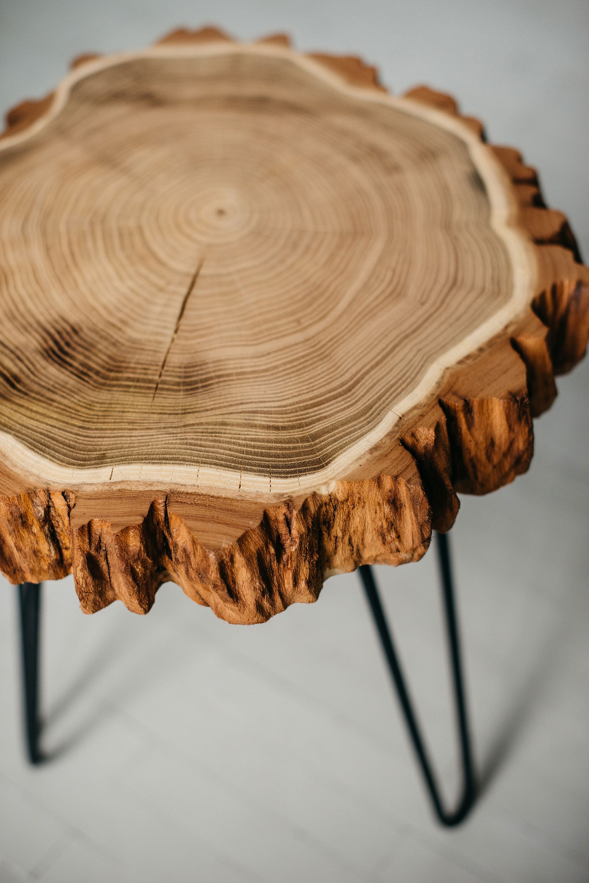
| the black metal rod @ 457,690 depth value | 1069 millimetres. |
